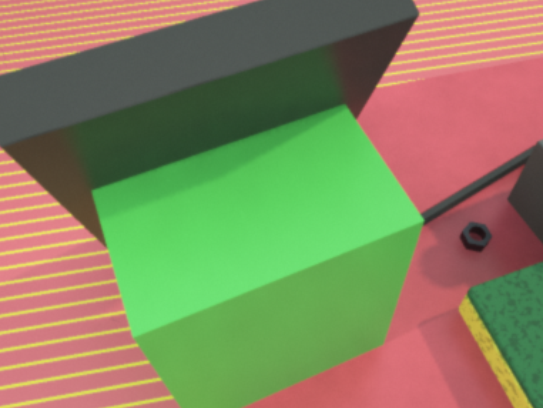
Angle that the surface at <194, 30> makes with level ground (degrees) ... 21
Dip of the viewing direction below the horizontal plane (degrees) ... 56
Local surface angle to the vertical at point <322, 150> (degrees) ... 90
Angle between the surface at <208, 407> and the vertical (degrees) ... 0
